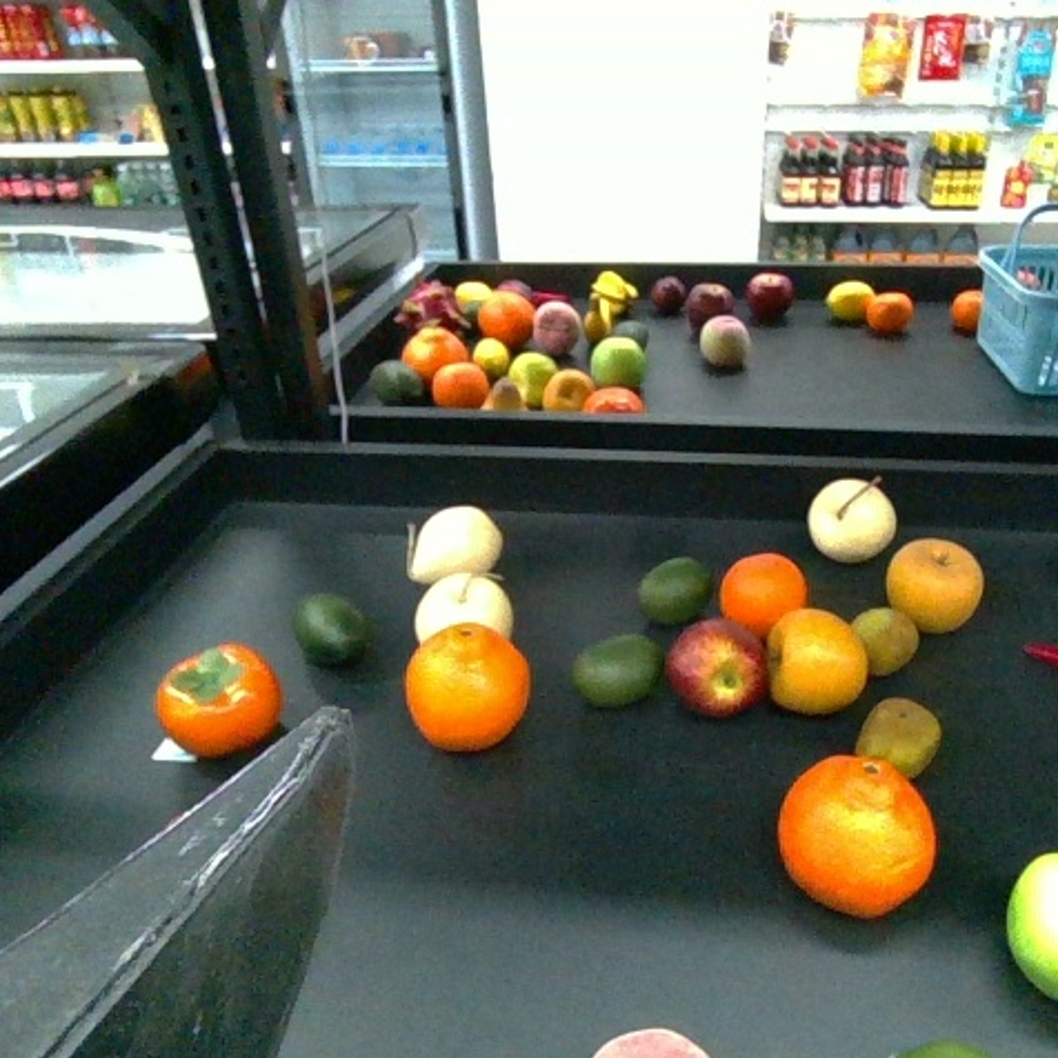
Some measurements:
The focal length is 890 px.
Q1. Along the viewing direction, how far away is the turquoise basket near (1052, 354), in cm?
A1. Roughly 128.2 cm

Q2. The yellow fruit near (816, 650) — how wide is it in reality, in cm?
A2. Roughly 7.8 cm

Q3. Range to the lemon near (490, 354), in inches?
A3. Roughly 53.7 in

